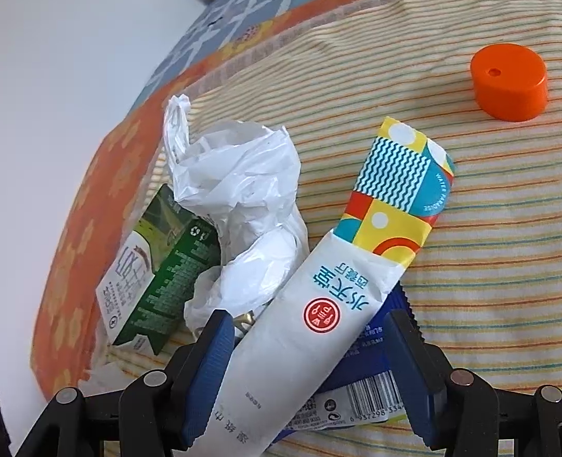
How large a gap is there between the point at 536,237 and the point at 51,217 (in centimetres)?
90.6

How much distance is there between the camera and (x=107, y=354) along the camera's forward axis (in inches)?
9.72

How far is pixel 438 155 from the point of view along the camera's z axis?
0.137m

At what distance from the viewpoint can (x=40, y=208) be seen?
64.9 centimetres

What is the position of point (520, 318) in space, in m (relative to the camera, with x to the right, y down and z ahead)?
(0.095, 0.036, 0.099)

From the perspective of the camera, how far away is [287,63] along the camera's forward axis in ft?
0.922

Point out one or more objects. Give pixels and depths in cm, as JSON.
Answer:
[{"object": "striped cloth", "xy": [549, 252], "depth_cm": 10.0}]

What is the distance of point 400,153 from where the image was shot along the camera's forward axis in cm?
13.7

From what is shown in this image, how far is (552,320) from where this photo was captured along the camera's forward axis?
0.292 ft

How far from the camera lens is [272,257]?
0.468 feet

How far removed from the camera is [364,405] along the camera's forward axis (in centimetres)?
11.3

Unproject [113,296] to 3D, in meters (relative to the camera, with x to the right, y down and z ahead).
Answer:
(-0.121, 0.048, 0.205)

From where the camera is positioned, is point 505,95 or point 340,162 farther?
point 340,162

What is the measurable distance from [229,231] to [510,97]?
0.514 ft

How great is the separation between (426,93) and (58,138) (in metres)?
0.881

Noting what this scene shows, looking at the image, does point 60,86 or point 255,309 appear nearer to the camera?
point 255,309

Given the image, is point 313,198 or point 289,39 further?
point 289,39

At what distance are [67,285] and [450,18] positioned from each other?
653 millimetres
